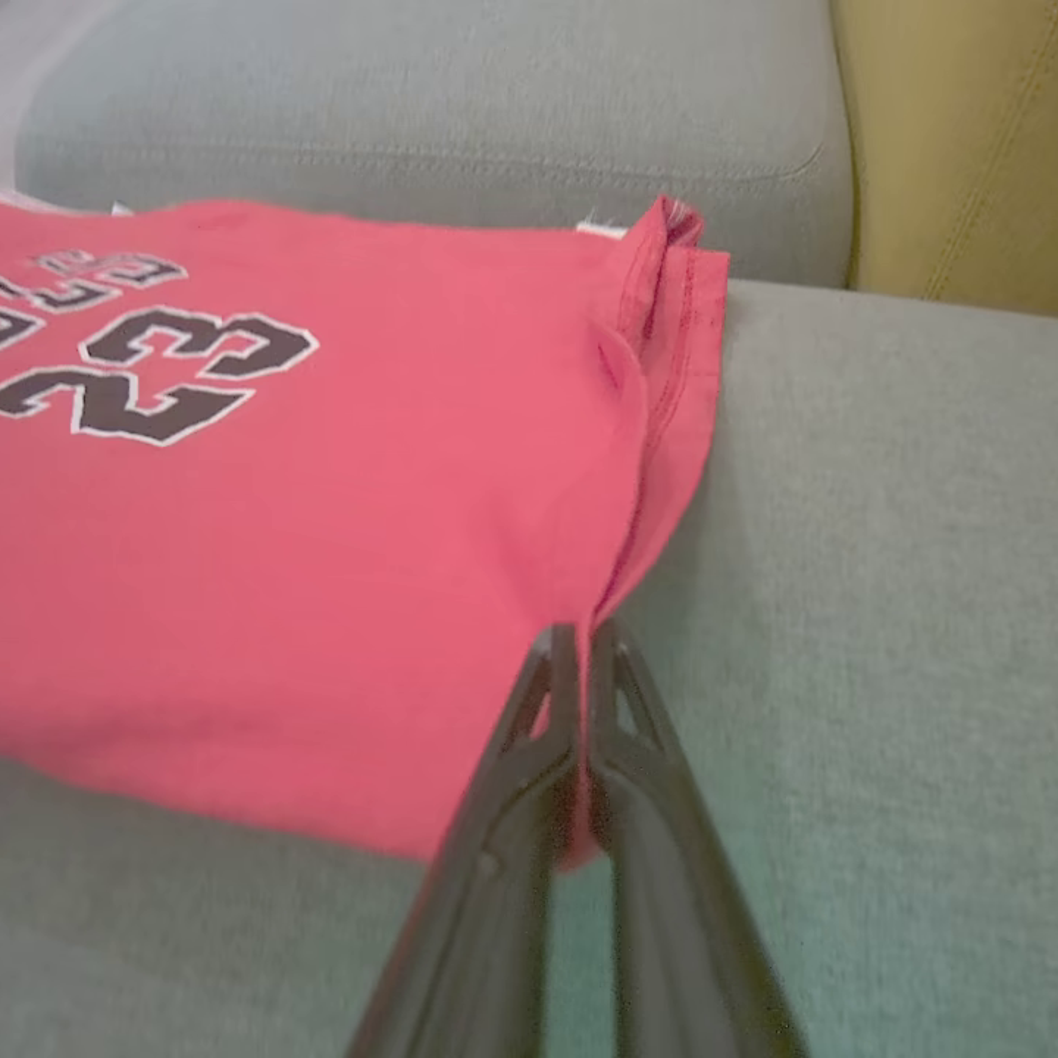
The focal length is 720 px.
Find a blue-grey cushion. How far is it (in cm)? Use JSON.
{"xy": [447, 112], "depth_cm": 41.6}
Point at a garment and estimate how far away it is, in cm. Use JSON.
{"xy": [140, 497], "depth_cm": 18.8}
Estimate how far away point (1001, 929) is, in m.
0.154
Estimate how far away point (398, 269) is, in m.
0.277
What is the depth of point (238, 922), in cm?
15.2
